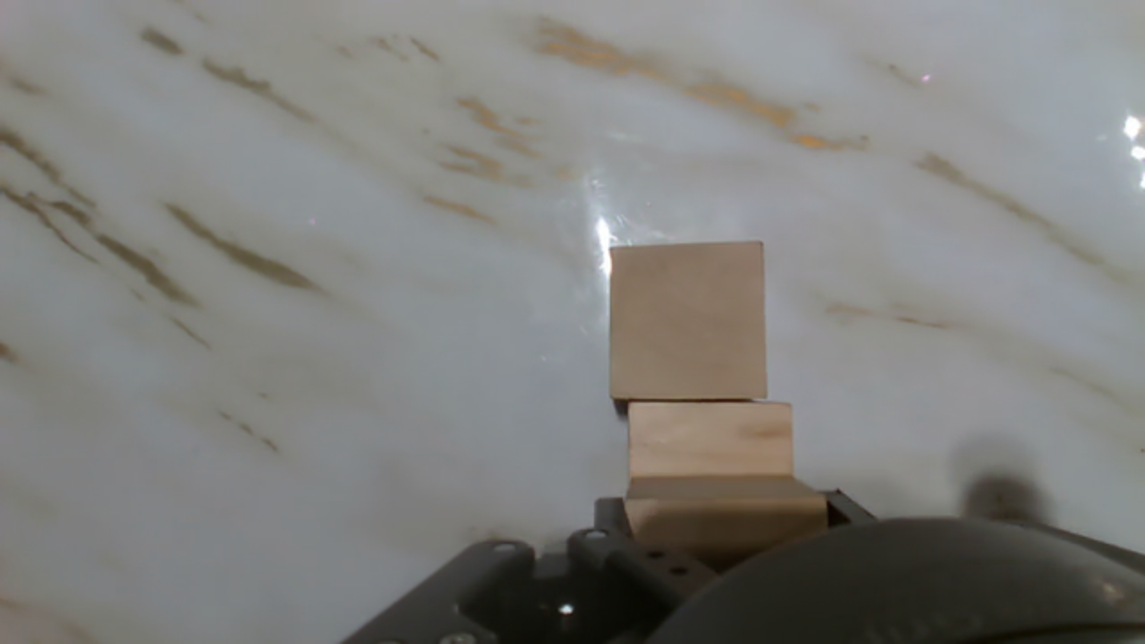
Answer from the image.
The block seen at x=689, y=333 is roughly 1.8 inches across.
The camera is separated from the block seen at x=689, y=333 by 9.8 inches.
